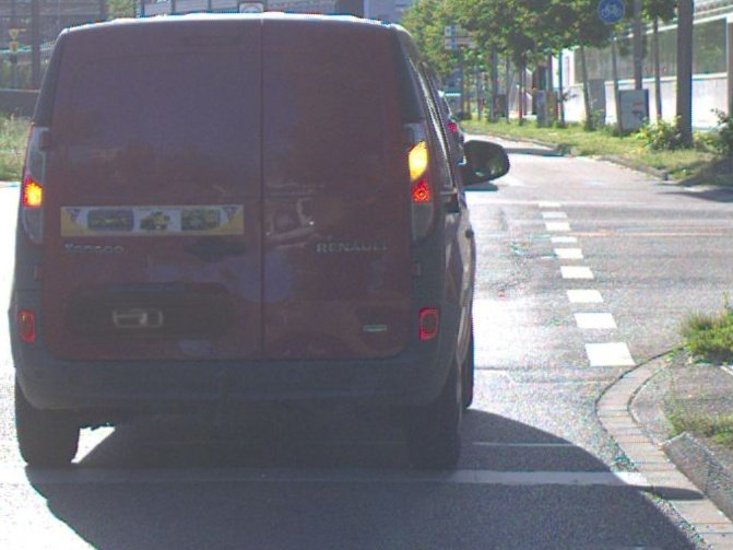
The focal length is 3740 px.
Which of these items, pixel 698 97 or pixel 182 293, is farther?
pixel 698 97

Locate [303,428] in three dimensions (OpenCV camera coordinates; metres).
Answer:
(-0.24, 0.59, 14.53)

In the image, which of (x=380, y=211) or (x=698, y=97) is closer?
(x=380, y=211)

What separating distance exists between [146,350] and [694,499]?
2128mm

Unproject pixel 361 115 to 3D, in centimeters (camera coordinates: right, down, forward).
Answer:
(-2, -59, 1388)

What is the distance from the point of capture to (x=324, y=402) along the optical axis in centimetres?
1381

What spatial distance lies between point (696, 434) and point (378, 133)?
294cm

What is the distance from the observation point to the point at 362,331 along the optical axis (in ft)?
45.4

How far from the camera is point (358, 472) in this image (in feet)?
48.3

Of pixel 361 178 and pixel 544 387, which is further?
pixel 544 387

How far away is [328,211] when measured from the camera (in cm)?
1382

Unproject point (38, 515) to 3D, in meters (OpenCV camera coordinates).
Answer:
(-1.17, 0.85, 13.35)

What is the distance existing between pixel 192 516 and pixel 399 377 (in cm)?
104

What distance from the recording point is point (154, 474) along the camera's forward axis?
48.1 ft

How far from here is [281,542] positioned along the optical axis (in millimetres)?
12363

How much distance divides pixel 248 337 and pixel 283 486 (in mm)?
737

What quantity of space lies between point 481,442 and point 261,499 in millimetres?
938

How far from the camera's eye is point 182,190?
13.9 m

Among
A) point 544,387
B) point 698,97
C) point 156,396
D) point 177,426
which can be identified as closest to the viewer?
point 156,396

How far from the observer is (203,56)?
1392cm

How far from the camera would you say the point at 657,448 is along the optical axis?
16042 mm

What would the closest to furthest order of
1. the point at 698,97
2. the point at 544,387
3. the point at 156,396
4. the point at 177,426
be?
the point at 156,396 → the point at 177,426 → the point at 544,387 → the point at 698,97

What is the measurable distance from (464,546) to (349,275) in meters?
1.64
